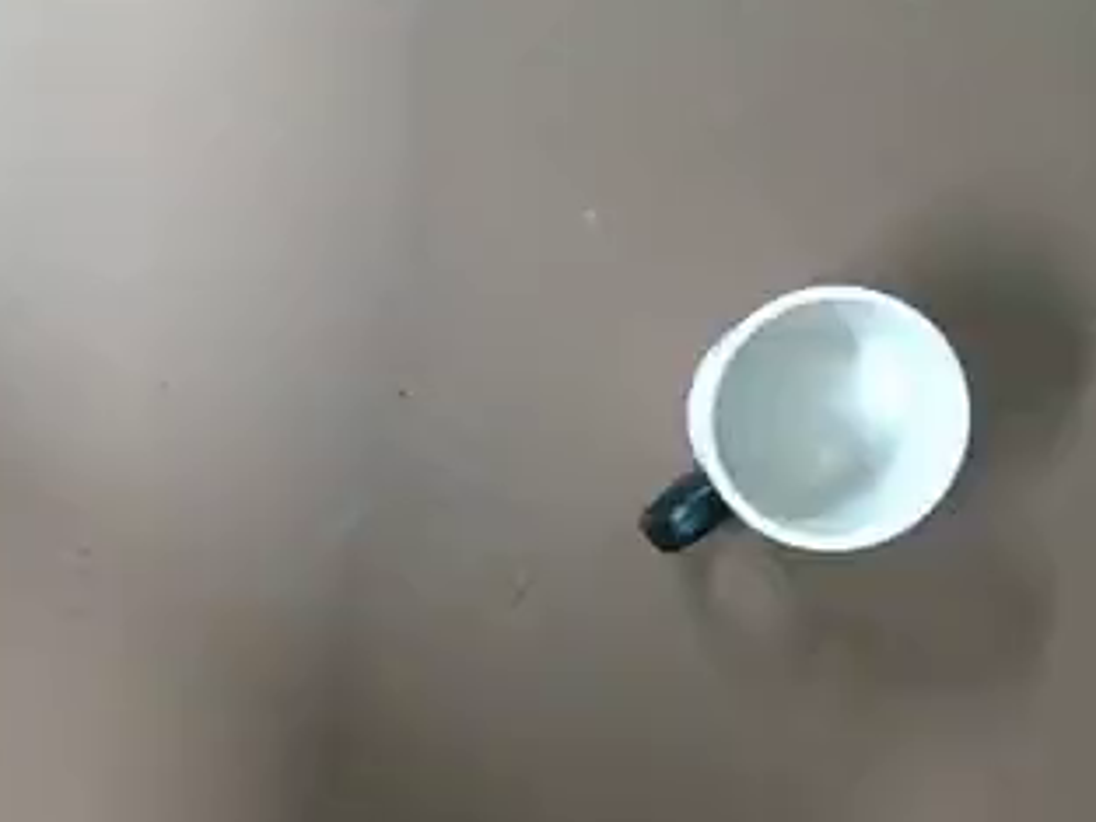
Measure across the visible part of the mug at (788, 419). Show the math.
True size ≈ 10.1 cm
Opposite edges: (688, 419), (968, 419)
Apparent size = 968 - 688 = 280 px
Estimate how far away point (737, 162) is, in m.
0.562
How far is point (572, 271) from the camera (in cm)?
57.1
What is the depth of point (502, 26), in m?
0.566
